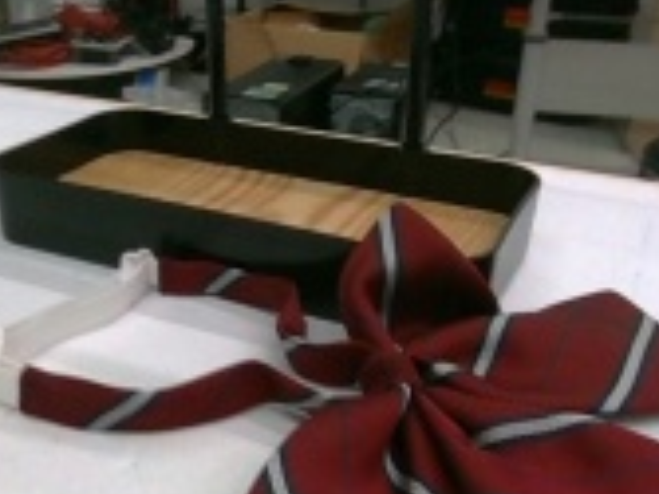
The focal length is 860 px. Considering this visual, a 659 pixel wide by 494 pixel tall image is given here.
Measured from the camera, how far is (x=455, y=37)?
8.594ft

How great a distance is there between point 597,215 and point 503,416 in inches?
7.15

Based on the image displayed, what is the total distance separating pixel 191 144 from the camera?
39.3 cm

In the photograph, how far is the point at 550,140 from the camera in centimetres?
241.7

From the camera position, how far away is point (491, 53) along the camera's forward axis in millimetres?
2597

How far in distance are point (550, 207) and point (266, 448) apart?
20.9 centimetres

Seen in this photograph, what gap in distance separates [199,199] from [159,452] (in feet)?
0.514

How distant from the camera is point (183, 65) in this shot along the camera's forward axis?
318.8 centimetres

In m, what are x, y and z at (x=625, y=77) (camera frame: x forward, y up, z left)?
(1.919, 0.351, -0.616)

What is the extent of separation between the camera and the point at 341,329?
0.279 m

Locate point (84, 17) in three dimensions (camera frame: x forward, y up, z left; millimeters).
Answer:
(2924, 773, 833)

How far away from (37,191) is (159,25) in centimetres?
299.1

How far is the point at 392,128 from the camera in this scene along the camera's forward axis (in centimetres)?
180.2

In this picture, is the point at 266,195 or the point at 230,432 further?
the point at 266,195

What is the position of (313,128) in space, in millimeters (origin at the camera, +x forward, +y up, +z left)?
(1772, 236, 36)

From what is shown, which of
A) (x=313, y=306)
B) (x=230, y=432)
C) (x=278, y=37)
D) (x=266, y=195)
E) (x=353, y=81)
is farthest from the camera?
(x=278, y=37)

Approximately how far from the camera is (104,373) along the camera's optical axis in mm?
247

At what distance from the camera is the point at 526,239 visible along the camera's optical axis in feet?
1.051

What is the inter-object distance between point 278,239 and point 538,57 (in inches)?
65.55

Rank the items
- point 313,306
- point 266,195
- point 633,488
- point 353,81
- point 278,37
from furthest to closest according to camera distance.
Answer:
point 278,37
point 353,81
point 266,195
point 313,306
point 633,488

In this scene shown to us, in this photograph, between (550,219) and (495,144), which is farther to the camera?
(495,144)

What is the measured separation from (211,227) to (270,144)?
0.328ft

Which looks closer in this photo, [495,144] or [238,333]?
[238,333]
